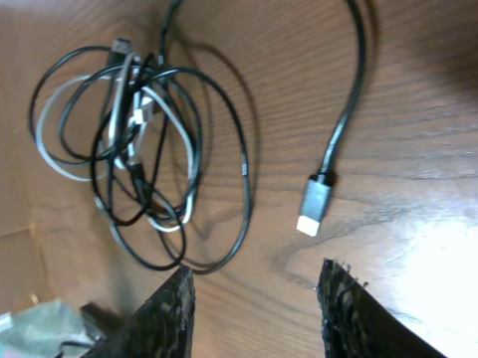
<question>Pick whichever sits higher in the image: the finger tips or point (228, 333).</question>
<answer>the finger tips</answer>
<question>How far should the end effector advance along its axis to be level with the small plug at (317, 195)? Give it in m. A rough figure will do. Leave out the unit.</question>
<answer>0.10</answer>
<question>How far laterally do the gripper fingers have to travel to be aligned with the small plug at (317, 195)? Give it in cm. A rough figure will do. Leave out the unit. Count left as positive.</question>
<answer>-4</answer>
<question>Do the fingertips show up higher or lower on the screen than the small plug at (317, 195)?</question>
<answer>lower</answer>
